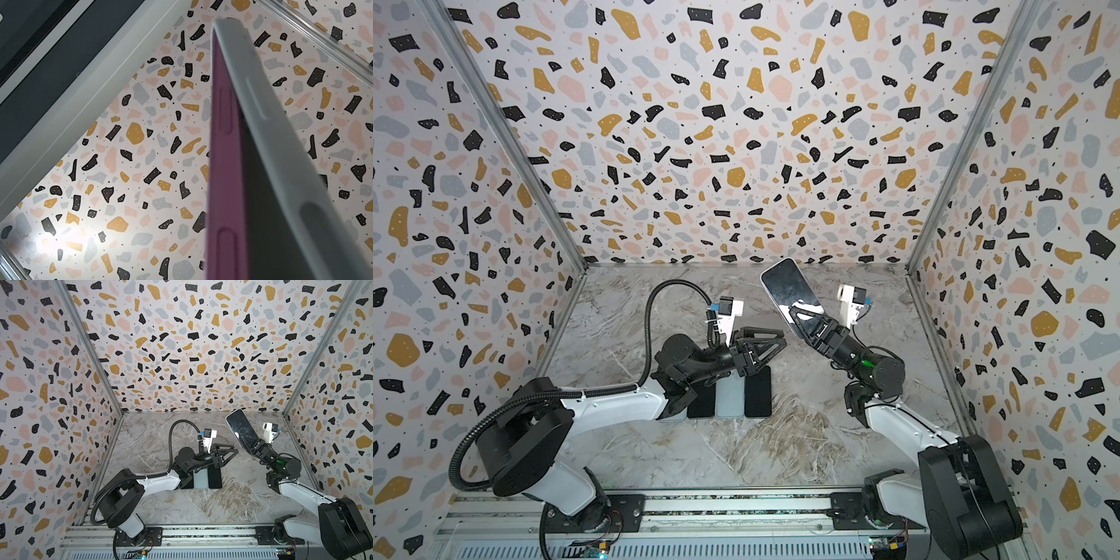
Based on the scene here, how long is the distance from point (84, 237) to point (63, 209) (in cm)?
10.7

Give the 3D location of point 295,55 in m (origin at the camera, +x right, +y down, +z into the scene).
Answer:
(0.326, -0.233, 0.863)

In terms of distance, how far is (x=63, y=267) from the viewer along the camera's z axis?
0.895 meters

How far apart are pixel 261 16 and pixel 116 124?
0.546 metres

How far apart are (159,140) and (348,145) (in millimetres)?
541

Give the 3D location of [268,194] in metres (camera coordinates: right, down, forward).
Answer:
(0.022, 0.014, 0.078)

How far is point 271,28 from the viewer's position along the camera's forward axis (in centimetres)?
89.8

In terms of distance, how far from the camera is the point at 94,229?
906 mm

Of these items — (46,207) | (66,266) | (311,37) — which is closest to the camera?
(311,37)

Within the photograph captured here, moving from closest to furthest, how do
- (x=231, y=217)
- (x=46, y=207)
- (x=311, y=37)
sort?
1. (x=231, y=217)
2. (x=311, y=37)
3. (x=46, y=207)

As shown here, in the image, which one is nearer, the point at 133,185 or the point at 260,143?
the point at 260,143

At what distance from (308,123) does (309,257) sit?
0.824 m

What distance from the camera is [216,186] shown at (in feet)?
0.250

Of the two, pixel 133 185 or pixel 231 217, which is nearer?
pixel 231 217

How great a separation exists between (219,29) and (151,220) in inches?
31.68

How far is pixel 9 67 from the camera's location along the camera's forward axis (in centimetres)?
206.5

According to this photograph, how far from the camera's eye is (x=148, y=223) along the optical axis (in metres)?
0.874

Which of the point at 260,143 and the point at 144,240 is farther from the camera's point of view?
the point at 144,240

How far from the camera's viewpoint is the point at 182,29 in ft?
3.236

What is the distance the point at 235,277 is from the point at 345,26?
0.844m

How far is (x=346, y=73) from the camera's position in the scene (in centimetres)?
81.2

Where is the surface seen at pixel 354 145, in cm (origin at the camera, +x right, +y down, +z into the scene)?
(45.9, 1.3, 77.0)

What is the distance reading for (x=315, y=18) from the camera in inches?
32.08
